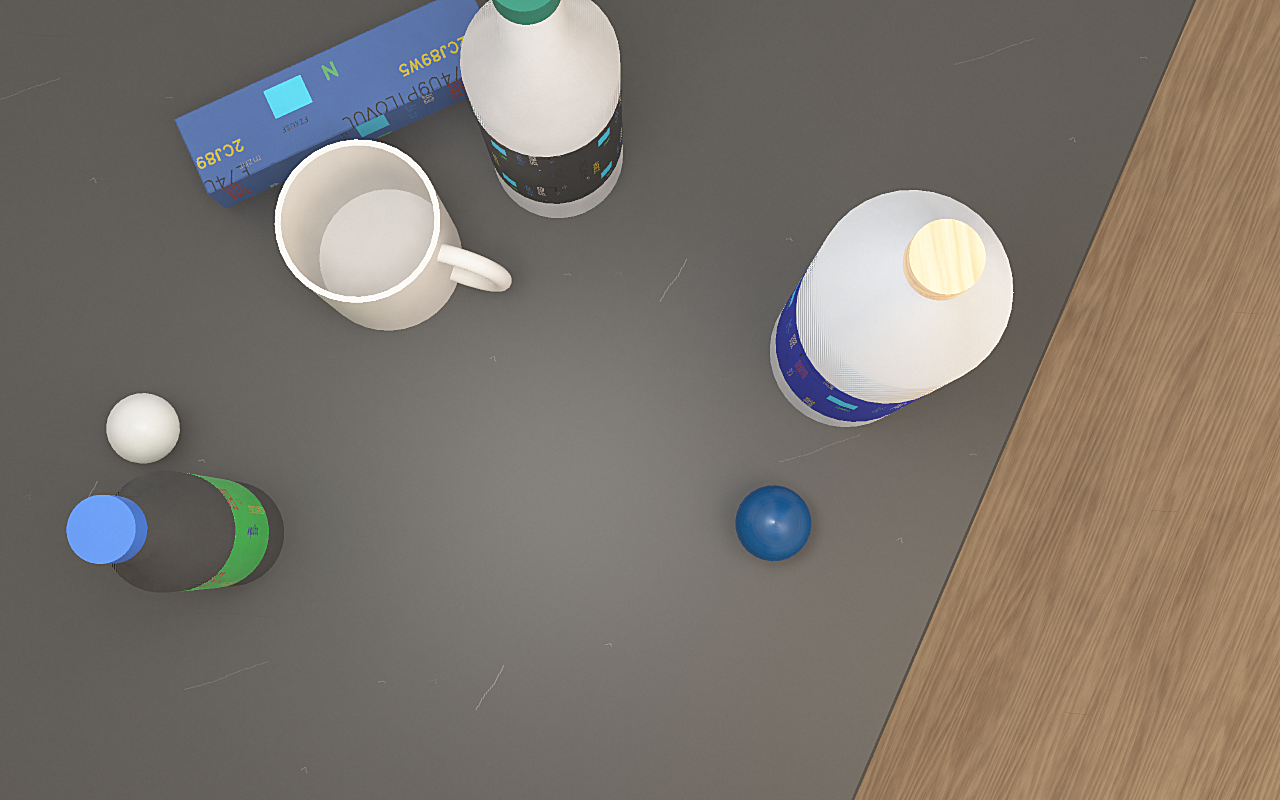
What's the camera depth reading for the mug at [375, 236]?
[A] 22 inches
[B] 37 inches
B
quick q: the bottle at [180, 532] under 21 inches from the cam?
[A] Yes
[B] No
B
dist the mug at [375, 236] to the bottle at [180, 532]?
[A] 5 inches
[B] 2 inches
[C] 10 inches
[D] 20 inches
C
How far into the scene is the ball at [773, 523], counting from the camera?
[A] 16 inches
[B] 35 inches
B
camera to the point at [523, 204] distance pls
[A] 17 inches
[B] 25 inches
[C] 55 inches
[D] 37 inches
D
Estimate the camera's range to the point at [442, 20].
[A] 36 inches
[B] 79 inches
A
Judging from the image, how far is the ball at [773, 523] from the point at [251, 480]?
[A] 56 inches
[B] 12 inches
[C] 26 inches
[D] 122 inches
B
